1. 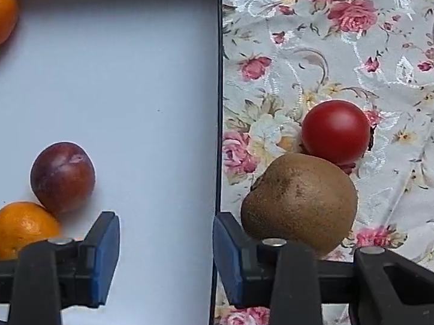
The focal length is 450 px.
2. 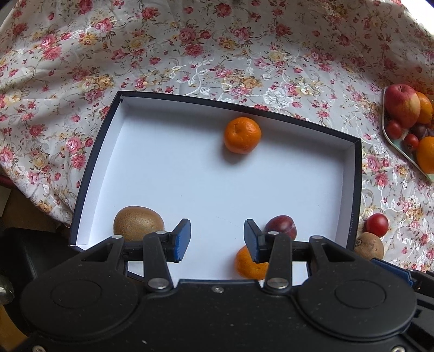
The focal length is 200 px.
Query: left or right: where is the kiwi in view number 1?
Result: Right
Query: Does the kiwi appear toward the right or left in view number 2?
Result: Left
